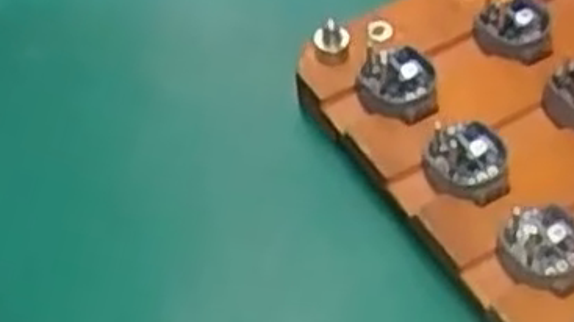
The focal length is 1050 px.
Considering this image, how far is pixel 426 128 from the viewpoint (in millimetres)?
342

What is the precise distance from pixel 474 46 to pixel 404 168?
6.3cm

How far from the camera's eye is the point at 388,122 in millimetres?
347

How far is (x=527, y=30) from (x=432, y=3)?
3.8 centimetres

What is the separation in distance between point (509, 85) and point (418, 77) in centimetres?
3.1

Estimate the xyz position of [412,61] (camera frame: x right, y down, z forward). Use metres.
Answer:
(0.042, -0.034, 0.356)

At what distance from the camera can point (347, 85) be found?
14.18 inches

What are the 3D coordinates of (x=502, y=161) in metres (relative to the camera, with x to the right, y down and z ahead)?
(0.068, 0.000, 0.328)

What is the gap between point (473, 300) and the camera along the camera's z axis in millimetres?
307

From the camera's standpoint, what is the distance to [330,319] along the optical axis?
316mm

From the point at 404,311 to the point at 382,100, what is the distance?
75 millimetres

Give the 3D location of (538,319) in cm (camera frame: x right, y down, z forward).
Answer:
(7.3, 4.6, 29.8)

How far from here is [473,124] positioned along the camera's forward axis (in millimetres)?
336

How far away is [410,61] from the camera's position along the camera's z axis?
1.167 ft

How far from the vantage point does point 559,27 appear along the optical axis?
369 millimetres

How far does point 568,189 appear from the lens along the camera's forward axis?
0.33 m
